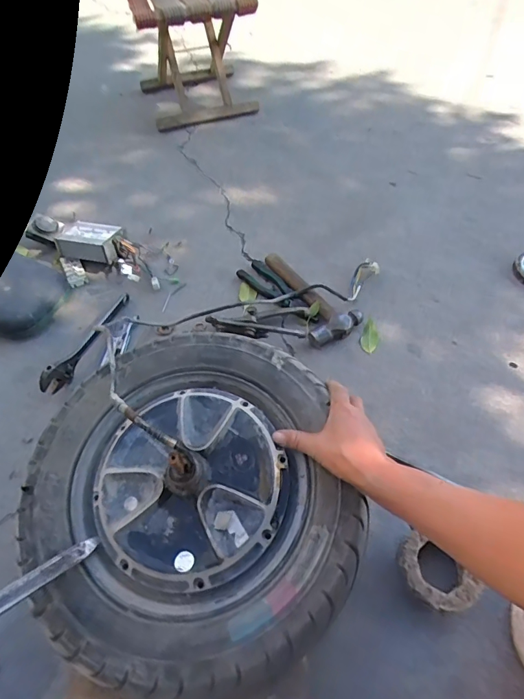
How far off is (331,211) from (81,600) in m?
0.86

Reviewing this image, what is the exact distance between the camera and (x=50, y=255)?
0.93 metres

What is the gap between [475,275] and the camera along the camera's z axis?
0.91 meters

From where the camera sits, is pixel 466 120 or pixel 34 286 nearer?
pixel 34 286

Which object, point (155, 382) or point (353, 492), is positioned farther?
point (155, 382)

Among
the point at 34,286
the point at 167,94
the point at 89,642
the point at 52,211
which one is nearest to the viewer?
the point at 89,642

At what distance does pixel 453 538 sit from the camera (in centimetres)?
37.7

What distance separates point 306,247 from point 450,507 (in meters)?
0.65

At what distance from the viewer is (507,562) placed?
1.140 ft

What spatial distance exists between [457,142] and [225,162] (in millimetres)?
633

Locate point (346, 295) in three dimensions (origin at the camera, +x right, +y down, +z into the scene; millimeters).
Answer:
(165, -107, 850)

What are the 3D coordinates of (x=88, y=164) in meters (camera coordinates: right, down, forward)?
(-0.421, -0.448, 1.050)

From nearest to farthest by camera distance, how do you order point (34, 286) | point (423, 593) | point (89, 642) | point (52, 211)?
1. point (89, 642)
2. point (423, 593)
3. point (34, 286)
4. point (52, 211)

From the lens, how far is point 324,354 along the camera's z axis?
2.564 ft

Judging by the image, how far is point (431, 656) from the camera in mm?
554

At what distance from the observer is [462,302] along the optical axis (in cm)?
85.9

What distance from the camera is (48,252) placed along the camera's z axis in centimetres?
92.9

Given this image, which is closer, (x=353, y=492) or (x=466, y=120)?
(x=353, y=492)

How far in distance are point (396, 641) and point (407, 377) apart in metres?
0.39

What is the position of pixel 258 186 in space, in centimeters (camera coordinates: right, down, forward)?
(-0.9, -38.4, 101.8)

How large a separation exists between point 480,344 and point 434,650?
1.626 feet

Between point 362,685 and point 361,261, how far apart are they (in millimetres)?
701

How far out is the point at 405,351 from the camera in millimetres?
792
